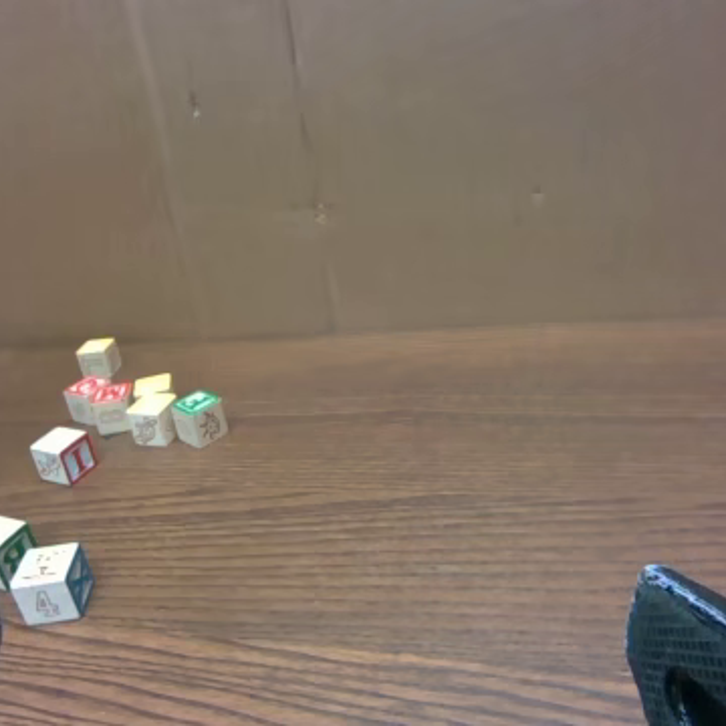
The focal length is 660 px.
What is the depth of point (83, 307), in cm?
72.5
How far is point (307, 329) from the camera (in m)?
0.663
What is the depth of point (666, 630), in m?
0.085
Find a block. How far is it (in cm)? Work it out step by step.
Position in the image: (53, 583)
Endpoints: (10, 590), (92, 578)
Span in the image = sqrt((92 - 10)^2 + (590 - 578)^2) = 83 px
Physical span: about 4.2 cm
Depth = focal length * physical span / span in the image = 660 * 4.2 / 83 = 33.4 cm
